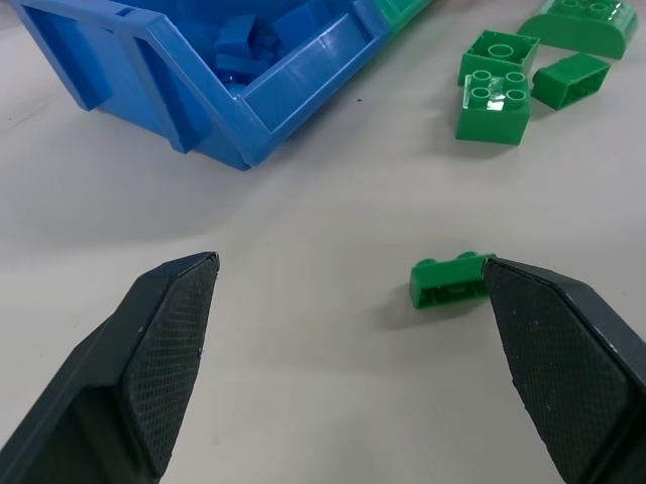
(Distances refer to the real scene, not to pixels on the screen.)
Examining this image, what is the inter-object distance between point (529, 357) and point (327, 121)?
182 millimetres

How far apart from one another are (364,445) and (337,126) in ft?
0.548

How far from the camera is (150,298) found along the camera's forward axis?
0.231 ft

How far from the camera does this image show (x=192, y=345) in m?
0.082

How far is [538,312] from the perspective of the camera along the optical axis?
0.079m

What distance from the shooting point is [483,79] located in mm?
199

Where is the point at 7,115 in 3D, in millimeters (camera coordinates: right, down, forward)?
(-242, -99, 301)

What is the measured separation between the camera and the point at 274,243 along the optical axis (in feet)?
0.591

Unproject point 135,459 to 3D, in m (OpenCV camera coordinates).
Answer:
(-0.030, 0.034, 0.063)

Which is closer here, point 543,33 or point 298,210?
point 298,210

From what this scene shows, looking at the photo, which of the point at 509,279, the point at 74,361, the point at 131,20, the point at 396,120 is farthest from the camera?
the point at 396,120

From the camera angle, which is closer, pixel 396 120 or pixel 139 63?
pixel 139 63

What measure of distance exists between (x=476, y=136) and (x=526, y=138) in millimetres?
25

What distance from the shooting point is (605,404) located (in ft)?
0.200

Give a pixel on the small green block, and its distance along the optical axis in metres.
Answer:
(448, 280), 0.139 metres

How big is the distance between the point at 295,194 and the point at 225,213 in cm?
3.6

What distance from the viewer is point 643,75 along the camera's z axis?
21.8cm

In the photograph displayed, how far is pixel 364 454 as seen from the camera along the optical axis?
0.117 meters
